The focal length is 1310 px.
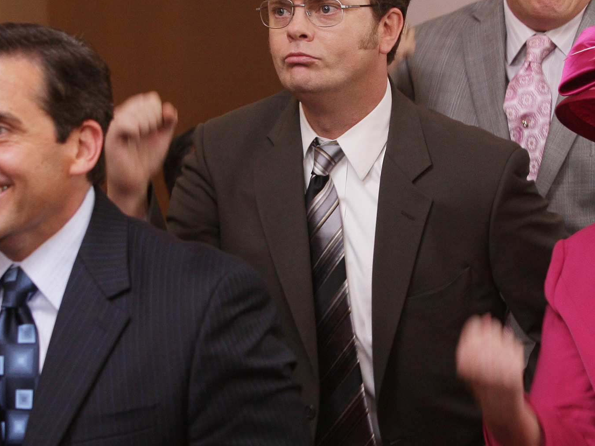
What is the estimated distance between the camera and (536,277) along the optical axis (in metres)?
2.38

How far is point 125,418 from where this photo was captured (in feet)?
5.67

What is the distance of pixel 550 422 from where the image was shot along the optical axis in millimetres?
1975

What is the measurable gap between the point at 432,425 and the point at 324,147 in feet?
1.82

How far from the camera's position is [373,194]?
2.44m

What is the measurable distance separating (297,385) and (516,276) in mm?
668

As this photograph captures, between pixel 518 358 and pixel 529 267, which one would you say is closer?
pixel 518 358

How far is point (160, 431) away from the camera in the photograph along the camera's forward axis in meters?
1.74

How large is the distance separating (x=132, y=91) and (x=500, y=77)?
230cm

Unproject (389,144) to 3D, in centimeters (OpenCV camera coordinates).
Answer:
(17, -15, 244)

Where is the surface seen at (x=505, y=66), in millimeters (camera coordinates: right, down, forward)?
(463, -348, 2943)

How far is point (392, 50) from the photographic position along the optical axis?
104 inches

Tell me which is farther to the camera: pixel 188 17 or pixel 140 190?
pixel 188 17

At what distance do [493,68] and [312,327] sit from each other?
0.86 metres

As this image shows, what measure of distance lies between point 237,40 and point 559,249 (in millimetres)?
3225

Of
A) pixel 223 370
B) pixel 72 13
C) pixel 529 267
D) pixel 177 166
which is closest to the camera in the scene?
pixel 223 370

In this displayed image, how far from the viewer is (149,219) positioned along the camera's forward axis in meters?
2.46

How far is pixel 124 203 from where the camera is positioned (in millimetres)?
2393

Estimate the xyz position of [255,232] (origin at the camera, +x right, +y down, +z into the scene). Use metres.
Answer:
(-0.08, 0.02, 2.44)

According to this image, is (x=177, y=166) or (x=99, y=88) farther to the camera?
(x=177, y=166)

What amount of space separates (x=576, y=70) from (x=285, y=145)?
1.97 ft

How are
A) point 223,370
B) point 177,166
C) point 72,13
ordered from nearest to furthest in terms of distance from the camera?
point 223,370 < point 177,166 < point 72,13

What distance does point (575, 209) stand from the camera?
2745 mm
